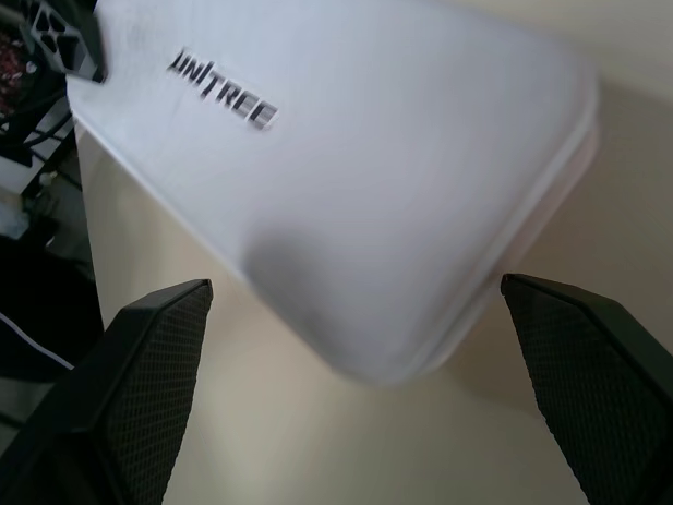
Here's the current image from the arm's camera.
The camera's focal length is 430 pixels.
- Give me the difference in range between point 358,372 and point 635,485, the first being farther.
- 2.9 cm.
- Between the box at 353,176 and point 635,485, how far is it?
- 7.3 cm.
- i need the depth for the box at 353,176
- 9.8 cm.
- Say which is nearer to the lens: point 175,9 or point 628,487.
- Point 628,487.
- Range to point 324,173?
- 10.2 cm.
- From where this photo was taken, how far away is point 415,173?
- 9.1 cm.
